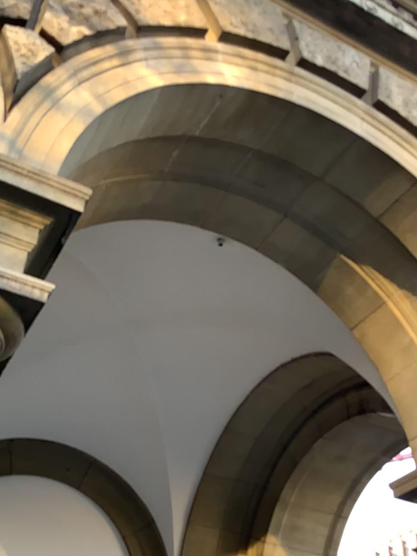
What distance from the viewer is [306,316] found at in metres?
4.87

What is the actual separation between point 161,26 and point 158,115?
398 millimetres

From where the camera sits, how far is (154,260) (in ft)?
15.8

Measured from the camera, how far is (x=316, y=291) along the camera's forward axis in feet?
15.3

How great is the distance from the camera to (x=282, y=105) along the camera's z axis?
3.73 meters

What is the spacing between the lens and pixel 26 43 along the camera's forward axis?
283 cm

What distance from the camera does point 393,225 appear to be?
413cm

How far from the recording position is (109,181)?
11.9ft

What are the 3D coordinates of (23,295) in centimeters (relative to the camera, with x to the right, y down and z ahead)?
(-55, 5, 218)

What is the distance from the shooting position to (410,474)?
13.5 feet

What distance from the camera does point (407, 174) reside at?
12.9 feet

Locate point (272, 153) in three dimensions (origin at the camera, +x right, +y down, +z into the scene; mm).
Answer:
(343, -667, 3996)

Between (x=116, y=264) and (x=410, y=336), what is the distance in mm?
1952

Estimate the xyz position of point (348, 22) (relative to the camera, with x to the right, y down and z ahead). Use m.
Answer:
(0.78, -1.43, 4.20)
